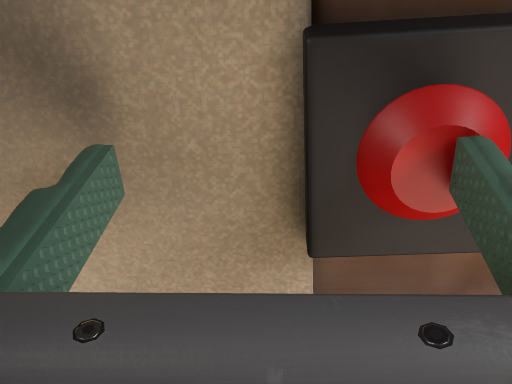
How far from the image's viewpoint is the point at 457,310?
72mm

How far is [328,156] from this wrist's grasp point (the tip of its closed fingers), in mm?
18

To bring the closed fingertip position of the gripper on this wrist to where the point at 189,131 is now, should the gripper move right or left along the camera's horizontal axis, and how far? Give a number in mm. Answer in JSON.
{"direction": "left", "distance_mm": 33}

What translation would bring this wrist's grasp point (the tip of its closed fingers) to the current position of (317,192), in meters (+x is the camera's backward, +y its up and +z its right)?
(-0.013, -0.009, 0.014)

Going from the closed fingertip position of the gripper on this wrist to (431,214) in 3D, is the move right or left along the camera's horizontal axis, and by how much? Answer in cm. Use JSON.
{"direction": "right", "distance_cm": 5.3}

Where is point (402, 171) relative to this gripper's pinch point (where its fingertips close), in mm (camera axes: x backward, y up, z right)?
(4, -2, 39)

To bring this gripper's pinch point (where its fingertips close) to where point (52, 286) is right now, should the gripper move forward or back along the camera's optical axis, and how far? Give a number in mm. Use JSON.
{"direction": "back", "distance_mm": 41}

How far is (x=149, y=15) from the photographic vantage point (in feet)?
0.522

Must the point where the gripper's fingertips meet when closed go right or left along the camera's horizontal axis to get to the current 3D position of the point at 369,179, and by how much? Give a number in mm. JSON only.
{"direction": "right", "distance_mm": 31}

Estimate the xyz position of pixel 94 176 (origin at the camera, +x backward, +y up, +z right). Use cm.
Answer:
(-14.8, 0.5, -4.9)

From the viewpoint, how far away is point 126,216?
0.654 feet

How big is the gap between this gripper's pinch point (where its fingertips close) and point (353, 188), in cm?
3.0

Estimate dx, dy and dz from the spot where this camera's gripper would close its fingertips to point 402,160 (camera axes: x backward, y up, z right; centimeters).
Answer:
(0.6, 0.2, 3.9)

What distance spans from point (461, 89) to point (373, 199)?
0.047 m

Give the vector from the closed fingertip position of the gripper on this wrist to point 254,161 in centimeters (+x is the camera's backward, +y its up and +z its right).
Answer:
(-2.2, 0.3, -0.9)

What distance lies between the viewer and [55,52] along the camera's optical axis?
16.6cm

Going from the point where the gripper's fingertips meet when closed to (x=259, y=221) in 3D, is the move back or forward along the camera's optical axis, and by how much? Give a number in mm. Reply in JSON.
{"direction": "forward", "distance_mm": 35}

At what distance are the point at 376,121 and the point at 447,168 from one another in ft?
0.090

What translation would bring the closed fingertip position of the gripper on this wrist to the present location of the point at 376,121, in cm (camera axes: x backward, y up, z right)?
(0.3, 1.5, 3.1)

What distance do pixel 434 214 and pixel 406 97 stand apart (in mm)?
43
